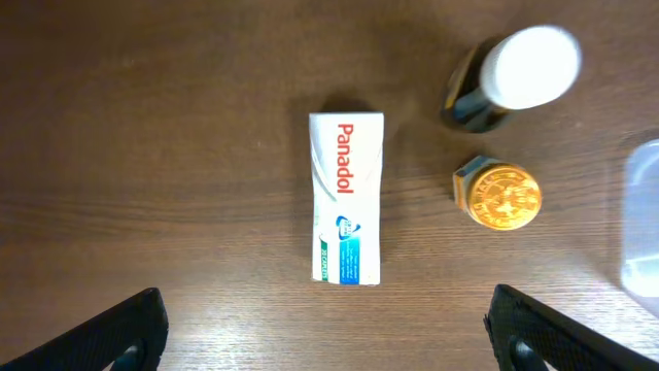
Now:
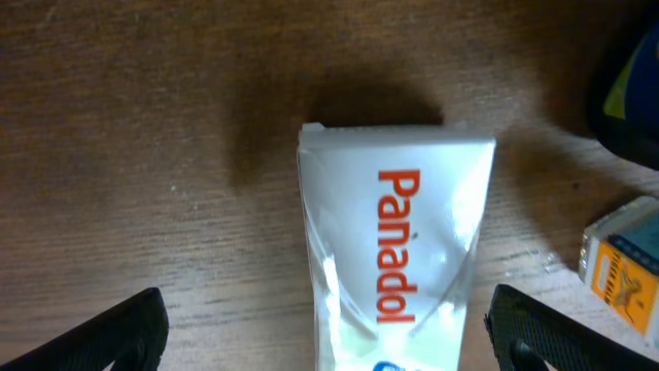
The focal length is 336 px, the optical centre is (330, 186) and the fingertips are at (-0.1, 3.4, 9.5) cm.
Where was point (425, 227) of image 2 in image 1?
[356, 147]
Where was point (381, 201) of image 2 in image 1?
[338, 136]
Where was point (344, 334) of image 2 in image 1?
[323, 199]
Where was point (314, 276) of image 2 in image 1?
[312, 170]
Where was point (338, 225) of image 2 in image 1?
[321, 146]
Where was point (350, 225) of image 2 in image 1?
[326, 146]
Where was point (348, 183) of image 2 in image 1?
[327, 129]
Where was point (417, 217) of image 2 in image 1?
[352, 143]
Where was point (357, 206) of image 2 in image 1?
[329, 138]
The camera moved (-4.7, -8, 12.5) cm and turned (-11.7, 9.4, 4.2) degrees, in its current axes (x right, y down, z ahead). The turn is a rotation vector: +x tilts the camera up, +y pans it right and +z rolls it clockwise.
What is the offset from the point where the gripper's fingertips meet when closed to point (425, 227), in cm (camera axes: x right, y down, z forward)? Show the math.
Match in image 1: (356, 147)
Lens distortion: small
Corrected for the turn = (356, 147) rotated by (11.7, -9.4, -4.2) degrees = (295, 75)
Disparity in y = 75 - 227 = -152 px
Pixels from centre = 75 - 186 = -111 px
Depth = (focal length * move down - pixels from centre * move ahead) / disparity = (336 * (-8) - (-111) * 12.5) / (-152) = (-2688 - (-1387.5)) / (-152) = -1300.5 / (-152) = 8.6 cm
Right of the camera = (x - centre x) * depth / focal length = (425 - 330) * 8.6 / 336 = 2.4 cm
Down from the camera = (y - centre y) * depth / focal length = (227 - 186) * 8.6 / 336 = 1.0 cm
Offset = (right, down, depth) - fingertips = (2.4, 1.0, 8.6) - (-0.1, 3.4, 9.5) = (2.5, -2.4, -0.9) cm
Between the fingers? no
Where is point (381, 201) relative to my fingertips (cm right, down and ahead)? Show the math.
Match in image 1: (338, 136)
Lens distortion: small
Corrected for the turn = (338, 136) rotated by (11.7, -9.4, -4.2) degrees = (275, 63)
Disparity in y = 63 - 201 = -138 px
Pixels from centre = 63 - 186 = -123 px
Depth = (focal length * move down - pixels from centre * move ahead) / disparity = (336 * (-8) - (-123) * 12.5) / (-138) = (-2688 - (-1537.5)) / (-138) = -1150.5 / (-138) = 8.3 cm
Right of the camera = (x - centre x) * depth / focal length = (381 - 330) * 8.3 / 336 = 1.3 cm
Down from the camera = (y - centre y) * depth / focal length = (201 - 186) * 8.3 / 336 = 0.4 cm
Offset = (right, down, depth) - fingertips = (1.3, 0.4, 8.3) - (-0.1, 3.4, 9.5) = (1.4, -3.0, -1.2) cm
Between the fingers? no
